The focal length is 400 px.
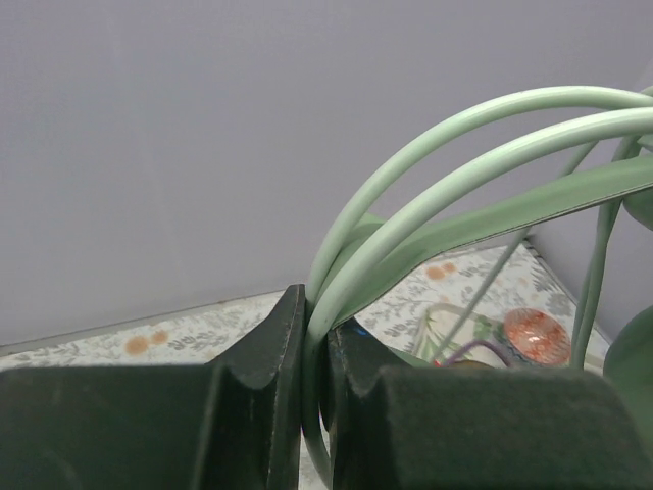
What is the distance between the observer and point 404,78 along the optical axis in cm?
57.4

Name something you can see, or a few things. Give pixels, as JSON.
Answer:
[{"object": "green band wires", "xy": [459, 128]}]

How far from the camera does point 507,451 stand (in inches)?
1.18

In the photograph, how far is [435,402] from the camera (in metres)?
0.032

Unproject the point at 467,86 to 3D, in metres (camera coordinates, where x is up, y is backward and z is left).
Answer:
(0.251, -0.615, -0.231)

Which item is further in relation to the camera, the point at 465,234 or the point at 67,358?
the point at 67,358

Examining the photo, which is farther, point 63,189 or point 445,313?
point 445,313

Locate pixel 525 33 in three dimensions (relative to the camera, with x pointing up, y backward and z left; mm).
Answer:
(315, -579, -304)

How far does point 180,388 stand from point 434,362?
74.4 centimetres

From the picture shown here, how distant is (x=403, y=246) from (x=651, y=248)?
83.8 cm

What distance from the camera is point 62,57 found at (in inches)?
17.05

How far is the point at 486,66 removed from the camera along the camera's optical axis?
60.1 centimetres

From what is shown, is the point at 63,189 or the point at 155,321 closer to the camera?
the point at 63,189

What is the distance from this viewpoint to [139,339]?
0.724m

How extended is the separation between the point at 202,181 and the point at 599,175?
56.0cm

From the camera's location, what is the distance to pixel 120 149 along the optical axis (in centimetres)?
52.5

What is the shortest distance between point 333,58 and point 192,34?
178 millimetres

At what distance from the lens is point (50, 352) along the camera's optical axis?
69.7 centimetres
